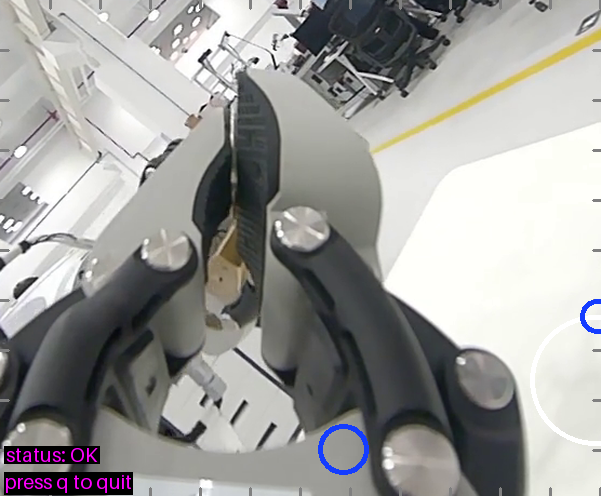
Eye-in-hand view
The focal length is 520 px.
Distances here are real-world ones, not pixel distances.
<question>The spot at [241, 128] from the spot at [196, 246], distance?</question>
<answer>Roughly 0.038 m</answer>
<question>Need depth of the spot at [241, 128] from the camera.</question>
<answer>Roughly 0.127 m</answer>
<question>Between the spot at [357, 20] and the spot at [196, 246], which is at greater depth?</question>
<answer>The spot at [357, 20]</answer>
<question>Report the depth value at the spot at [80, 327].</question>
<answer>Roughly 0.087 m</answer>
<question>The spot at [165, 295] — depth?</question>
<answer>Roughly 0.096 m</answer>
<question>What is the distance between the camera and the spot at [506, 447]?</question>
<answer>Roughly 0.090 m</answer>
